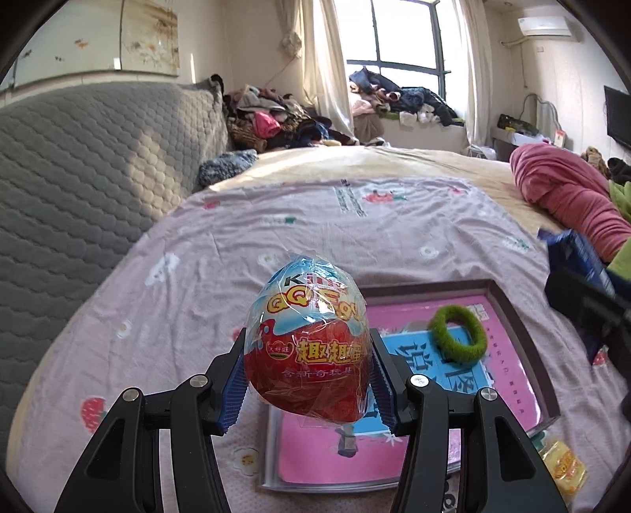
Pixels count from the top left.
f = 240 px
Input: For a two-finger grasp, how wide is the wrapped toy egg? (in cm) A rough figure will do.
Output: Approx. 5 cm
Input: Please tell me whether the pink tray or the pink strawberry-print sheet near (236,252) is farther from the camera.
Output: The pink strawberry-print sheet
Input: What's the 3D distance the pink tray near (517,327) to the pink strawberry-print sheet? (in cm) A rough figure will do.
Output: Approx. 46 cm
